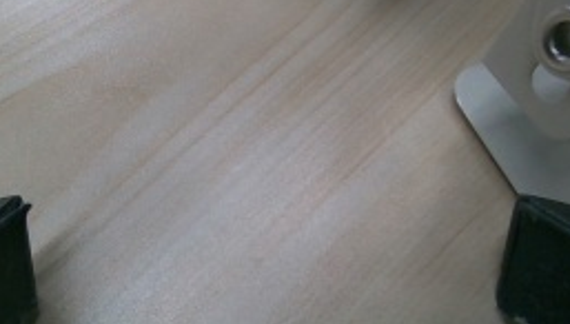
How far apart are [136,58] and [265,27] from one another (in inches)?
1.43

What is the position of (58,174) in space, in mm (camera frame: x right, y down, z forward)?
(-53, 3, 106)

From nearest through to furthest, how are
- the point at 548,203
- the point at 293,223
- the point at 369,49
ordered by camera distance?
the point at 548,203, the point at 293,223, the point at 369,49

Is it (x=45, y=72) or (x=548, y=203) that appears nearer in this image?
(x=548, y=203)

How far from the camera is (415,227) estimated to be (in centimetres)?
11.2

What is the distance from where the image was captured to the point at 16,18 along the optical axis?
126 millimetres

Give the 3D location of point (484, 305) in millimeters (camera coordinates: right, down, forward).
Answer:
(41, 30, 106)

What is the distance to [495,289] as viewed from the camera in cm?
10.8

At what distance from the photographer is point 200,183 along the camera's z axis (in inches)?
4.33

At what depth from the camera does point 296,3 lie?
0.141 m

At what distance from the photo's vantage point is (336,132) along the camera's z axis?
0.122m

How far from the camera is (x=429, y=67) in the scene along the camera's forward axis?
0.135m

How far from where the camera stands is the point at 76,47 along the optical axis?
124mm

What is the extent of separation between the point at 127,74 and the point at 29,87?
2.5cm

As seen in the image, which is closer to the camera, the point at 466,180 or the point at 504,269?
the point at 504,269

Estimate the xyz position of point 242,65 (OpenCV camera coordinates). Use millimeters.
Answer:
(-11, -25, 128)

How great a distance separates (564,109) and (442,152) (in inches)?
1.08

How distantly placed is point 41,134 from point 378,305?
87mm

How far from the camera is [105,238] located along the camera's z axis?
0.100 m

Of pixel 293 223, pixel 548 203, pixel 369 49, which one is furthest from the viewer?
pixel 369 49

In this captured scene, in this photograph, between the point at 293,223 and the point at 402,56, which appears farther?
the point at 402,56

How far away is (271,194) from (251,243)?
13 mm

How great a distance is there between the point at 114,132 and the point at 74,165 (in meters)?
0.013
